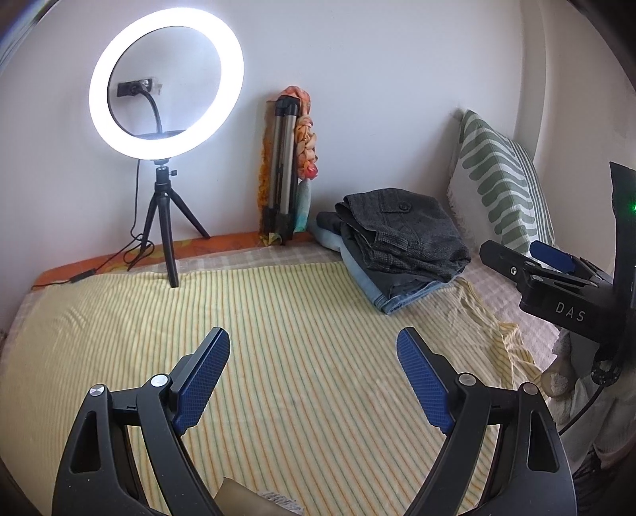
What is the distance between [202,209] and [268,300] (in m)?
0.26

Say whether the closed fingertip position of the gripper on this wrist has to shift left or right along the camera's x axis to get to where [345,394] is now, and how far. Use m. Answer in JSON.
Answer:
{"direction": "right", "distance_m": 0.036}

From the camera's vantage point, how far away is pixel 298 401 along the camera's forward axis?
0.24 metres

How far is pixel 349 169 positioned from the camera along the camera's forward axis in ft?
1.83

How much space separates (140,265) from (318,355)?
0.37 meters

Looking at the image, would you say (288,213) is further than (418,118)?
No

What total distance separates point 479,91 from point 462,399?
0.94 m

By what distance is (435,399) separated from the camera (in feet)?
0.22

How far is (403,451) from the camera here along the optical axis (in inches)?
7.58

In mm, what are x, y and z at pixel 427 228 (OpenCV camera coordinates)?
(198, -59, 391)

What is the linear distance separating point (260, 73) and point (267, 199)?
0.866 ft

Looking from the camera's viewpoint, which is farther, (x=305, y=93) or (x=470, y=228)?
(x=470, y=228)

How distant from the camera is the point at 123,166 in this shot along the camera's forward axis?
0.34 m

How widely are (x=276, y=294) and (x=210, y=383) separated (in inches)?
11.77

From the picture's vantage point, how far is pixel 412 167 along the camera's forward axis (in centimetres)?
62.5

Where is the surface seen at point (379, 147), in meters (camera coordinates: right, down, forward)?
(0.165, -0.289, 0.550)

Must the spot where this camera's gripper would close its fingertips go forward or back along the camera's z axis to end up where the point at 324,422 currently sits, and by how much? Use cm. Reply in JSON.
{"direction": "forward", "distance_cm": 9.2}

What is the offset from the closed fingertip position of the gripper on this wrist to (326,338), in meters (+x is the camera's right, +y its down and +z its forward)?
(0.018, 0.068, 0.191)

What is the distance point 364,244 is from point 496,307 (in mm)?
328

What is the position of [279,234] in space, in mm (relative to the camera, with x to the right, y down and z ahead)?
(-69, -56, 486)

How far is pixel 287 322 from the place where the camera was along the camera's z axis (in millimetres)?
339

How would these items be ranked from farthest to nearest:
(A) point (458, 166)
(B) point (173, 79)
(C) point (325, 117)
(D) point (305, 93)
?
(A) point (458, 166)
(C) point (325, 117)
(D) point (305, 93)
(B) point (173, 79)

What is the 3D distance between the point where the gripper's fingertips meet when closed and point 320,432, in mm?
165

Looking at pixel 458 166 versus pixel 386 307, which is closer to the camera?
pixel 386 307

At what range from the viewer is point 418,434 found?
0.21 meters

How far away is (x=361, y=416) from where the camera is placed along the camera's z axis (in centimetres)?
23.1

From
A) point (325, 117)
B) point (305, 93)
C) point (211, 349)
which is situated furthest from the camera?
point (325, 117)
